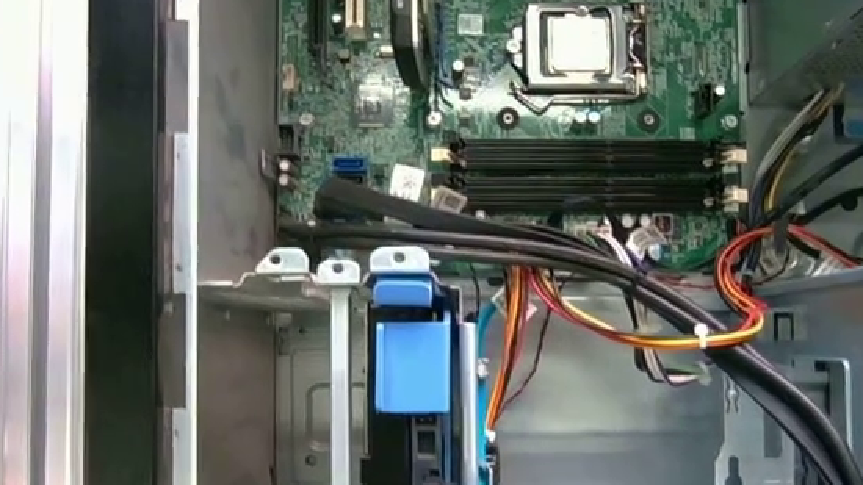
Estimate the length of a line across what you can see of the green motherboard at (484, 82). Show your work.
Actual size ≈ 24.3 cm
Edges: (279, 82), (738, 82)
Apparent size = 738 - 279 = 459 px
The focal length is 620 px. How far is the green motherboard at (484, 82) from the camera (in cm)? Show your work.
Depth = focal length * actual size / apparent size = 620 * 24.3 / 459 = 32.8 cm
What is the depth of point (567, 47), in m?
0.322
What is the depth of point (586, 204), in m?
0.316
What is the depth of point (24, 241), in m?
0.333
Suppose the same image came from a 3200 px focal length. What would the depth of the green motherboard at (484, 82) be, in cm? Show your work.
Depth = focal length * actual size / apparent size = 3200 * 24.3 / 459 = 169.4 cm
